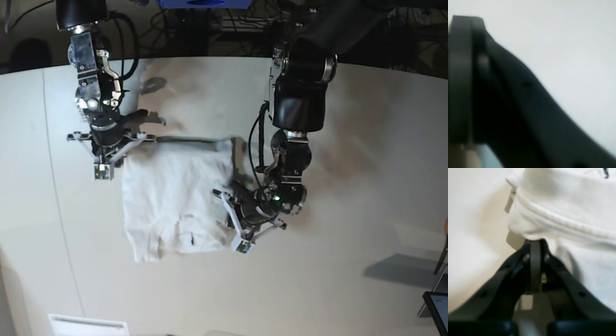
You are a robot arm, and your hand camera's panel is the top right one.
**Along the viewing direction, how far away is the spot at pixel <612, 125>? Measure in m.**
approximately 0.137 metres

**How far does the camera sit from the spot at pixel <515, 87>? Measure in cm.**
approximately 8.0 centimetres

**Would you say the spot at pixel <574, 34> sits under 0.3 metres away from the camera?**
yes

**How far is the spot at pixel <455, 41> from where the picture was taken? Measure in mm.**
approximately 93 millimetres

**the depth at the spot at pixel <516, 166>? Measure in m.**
approximately 0.079 metres

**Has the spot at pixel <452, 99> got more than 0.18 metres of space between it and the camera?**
no

